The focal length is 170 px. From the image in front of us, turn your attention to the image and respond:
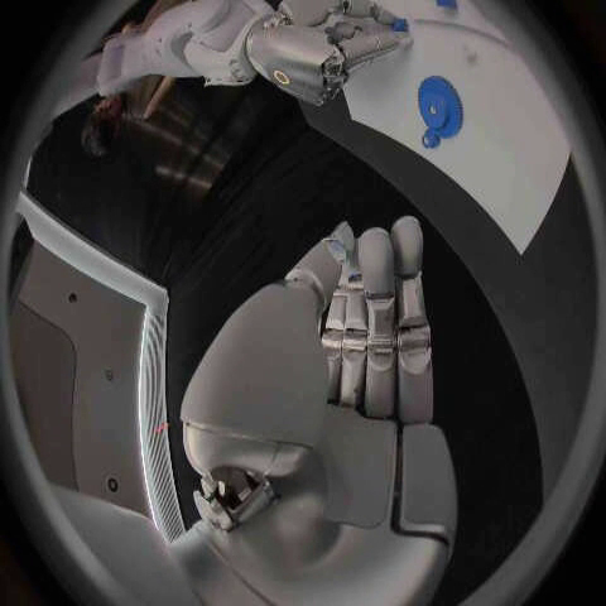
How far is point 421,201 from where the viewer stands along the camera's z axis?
0.898 ft

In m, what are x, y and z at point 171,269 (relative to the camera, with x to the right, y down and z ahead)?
(-1.159, -0.234, 1.202)

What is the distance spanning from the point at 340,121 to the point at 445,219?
1.058 ft

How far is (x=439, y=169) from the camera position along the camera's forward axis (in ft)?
0.595

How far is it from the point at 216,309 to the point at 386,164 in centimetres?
89.3

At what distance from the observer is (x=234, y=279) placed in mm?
830

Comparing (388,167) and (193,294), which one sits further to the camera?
(193,294)

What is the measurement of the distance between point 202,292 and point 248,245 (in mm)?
408

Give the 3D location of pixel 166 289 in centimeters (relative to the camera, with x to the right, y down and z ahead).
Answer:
(-122.4, -9.7, 121.2)

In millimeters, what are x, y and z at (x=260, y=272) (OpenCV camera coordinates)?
(-203, -113, 749)

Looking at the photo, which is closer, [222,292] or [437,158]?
[437,158]

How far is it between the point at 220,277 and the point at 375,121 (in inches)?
35.97

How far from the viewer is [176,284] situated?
1.180m

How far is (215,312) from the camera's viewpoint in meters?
0.850

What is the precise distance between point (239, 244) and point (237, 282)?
0.604 feet

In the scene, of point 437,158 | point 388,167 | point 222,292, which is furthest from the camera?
point 222,292

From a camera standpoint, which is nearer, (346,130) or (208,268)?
(346,130)

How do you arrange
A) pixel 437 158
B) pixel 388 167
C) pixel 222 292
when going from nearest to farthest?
pixel 437 158 < pixel 388 167 < pixel 222 292

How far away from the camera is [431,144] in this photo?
0.487 feet

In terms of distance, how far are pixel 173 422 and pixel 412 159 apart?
4.772 ft

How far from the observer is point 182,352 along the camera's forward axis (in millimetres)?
931

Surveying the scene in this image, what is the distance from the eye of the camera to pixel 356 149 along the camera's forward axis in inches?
14.87

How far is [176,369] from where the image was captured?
0.929 metres
